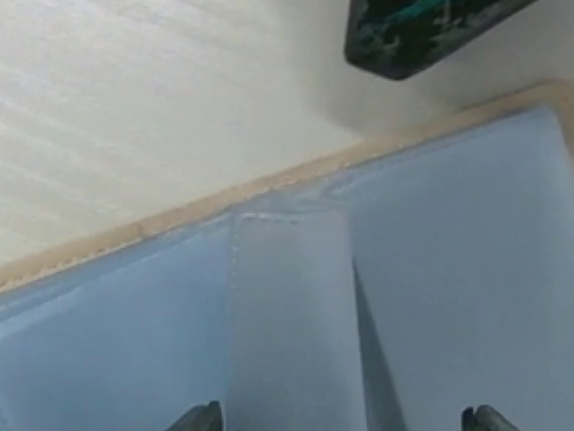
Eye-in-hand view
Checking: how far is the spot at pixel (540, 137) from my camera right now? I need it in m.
Approx. 0.192 m.

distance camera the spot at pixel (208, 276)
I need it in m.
Approx. 0.172 m.

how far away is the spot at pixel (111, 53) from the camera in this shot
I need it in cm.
Approx. 17.1 cm.

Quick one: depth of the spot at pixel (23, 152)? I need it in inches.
Approx. 6.6 in.

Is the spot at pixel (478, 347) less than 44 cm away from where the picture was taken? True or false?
True.

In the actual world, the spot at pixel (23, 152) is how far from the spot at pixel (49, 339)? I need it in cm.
Approx. 3.5 cm.

